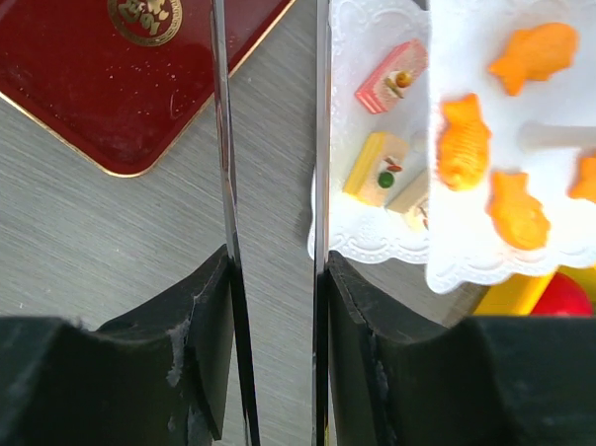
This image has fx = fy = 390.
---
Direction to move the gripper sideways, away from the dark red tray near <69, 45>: right.
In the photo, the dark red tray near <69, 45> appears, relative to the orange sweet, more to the left.
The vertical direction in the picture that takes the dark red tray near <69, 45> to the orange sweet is down.
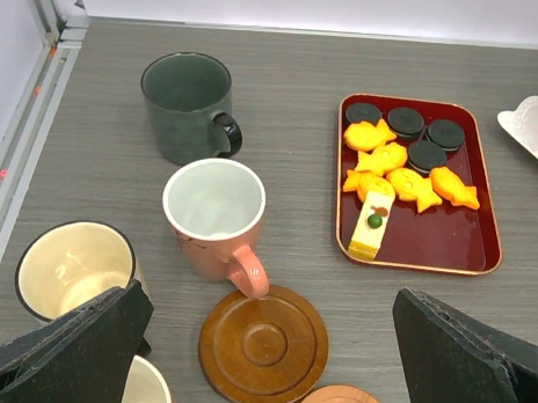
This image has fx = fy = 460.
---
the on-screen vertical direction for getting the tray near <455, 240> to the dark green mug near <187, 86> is up
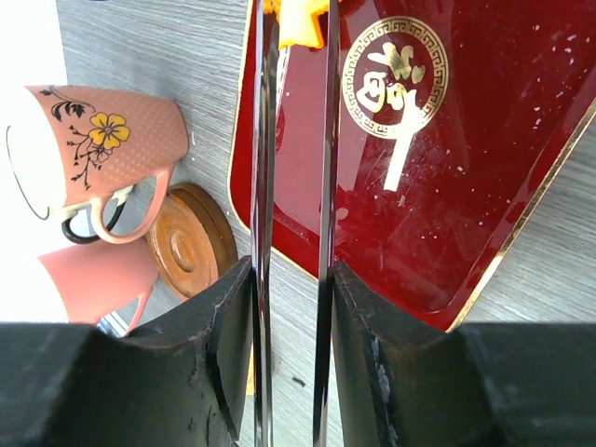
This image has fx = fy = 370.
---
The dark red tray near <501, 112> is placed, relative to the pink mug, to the right in this shot.
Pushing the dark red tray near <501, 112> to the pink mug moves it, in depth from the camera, farther
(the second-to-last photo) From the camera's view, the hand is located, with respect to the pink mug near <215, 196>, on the right.
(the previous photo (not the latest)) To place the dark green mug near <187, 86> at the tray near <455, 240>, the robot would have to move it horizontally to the right in the image.
